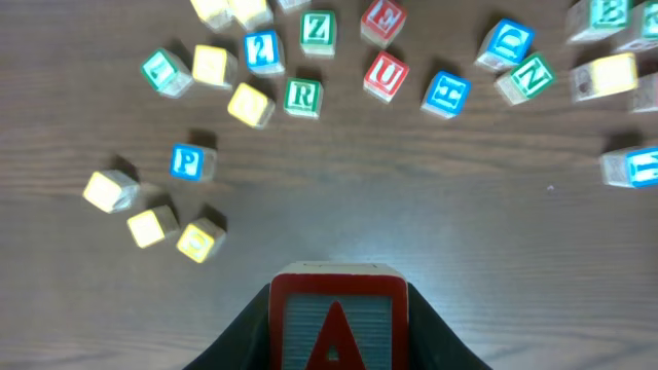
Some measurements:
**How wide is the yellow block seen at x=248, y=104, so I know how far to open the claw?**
About 3.2 centimetres.

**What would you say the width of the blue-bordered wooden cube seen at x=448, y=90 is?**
About 3.4 centimetres.

